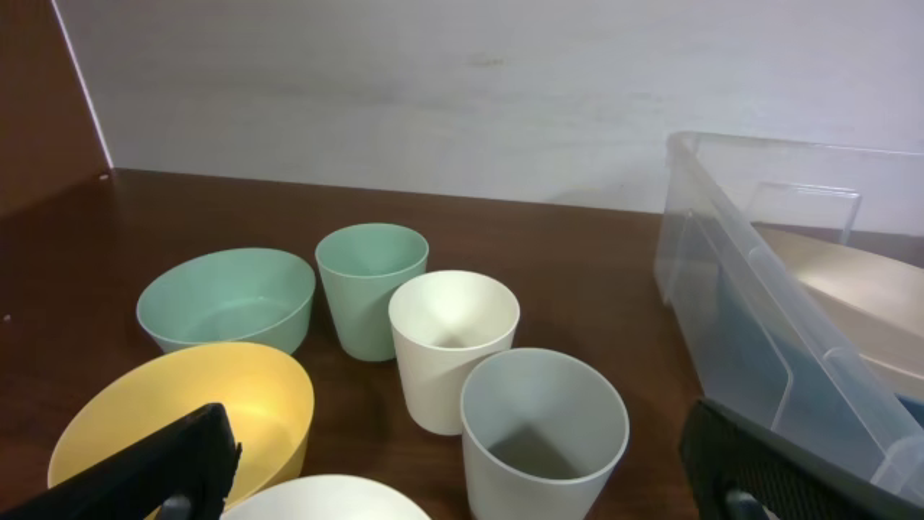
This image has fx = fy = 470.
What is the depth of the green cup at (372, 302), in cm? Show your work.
Physical size ≈ 10.3 cm
Edges: (372, 224), (372, 360)
Size in pixels = 360 - 224 = 136 px
Depth = focal length · physical size / size in pixels = 470 · 10.3 / 136 = 35.6 cm
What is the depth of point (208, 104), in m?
0.605
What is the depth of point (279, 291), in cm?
39.7
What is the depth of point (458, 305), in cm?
31.9
